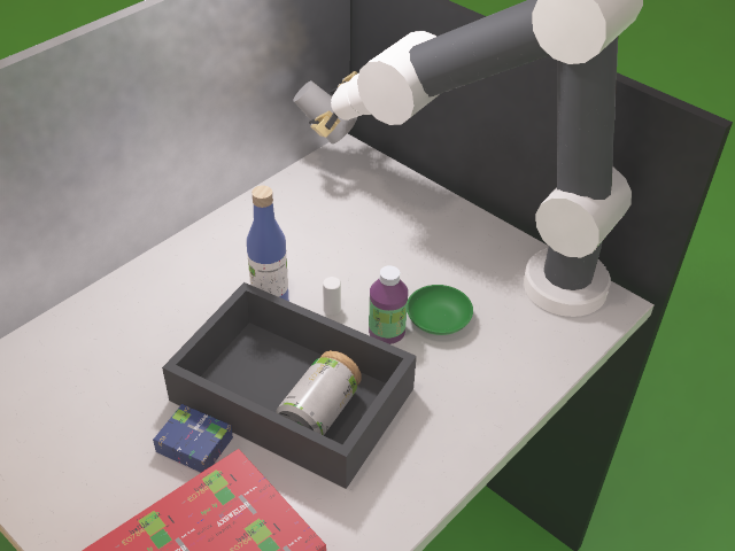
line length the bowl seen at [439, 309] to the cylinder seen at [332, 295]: 0.18m
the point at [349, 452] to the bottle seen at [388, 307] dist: 0.26m
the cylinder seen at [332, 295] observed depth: 1.42m
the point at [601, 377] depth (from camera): 1.69m
